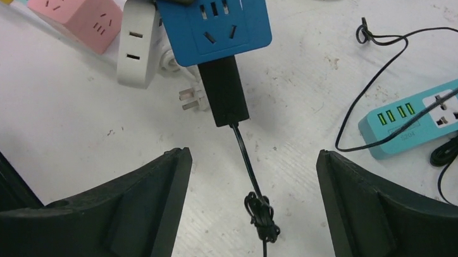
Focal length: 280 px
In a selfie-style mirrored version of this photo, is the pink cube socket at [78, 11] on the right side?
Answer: Yes
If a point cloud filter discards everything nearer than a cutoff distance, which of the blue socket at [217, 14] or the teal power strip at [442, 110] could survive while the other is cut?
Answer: The teal power strip
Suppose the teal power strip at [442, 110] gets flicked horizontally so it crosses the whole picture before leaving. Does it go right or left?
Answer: Left
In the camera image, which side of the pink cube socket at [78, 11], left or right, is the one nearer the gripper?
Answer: Right
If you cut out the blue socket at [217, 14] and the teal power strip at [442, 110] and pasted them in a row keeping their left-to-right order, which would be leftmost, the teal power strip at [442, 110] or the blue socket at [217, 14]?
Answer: The blue socket
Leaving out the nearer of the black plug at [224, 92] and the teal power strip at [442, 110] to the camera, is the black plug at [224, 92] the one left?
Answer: No
